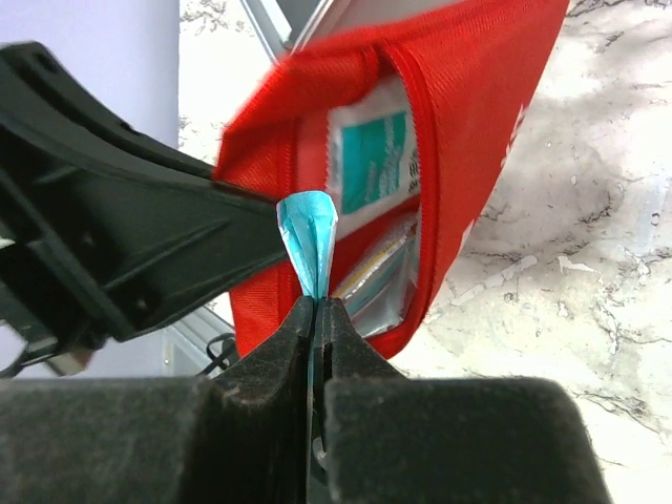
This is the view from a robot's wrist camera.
(1) Can you estimate how far the spot at (221, 343) is from the spot at (508, 238)?
[A] 37.5 cm [B] 17.7 cm
Solution: A
(2) Now determine: the spot at (508, 238) or the spot at (221, 343), which is farther from the camera?
[A] the spot at (221, 343) [B] the spot at (508, 238)
Solution: A
(3) Of the spot at (239, 173) and the spot at (257, 315), which sits deeper in the scene?
[A] the spot at (257, 315) [B] the spot at (239, 173)
Solution: A
